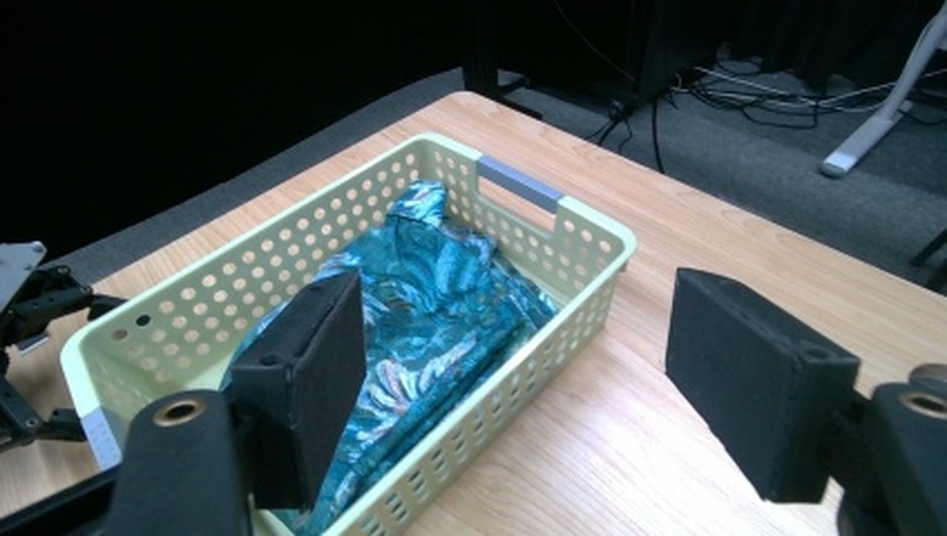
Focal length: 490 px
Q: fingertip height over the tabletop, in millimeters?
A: 214
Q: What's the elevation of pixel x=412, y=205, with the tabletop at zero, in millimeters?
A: 57
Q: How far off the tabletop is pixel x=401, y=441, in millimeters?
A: 34
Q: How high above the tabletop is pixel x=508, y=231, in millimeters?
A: 35
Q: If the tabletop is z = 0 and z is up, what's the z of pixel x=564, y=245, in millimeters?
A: 51
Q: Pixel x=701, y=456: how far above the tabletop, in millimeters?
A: 0
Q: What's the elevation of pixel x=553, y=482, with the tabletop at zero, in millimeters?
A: 0
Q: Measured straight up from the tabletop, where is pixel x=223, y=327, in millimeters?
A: 31
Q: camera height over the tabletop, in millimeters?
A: 301
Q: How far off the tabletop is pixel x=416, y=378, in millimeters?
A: 25
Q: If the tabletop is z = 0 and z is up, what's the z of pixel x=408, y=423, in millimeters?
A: 40
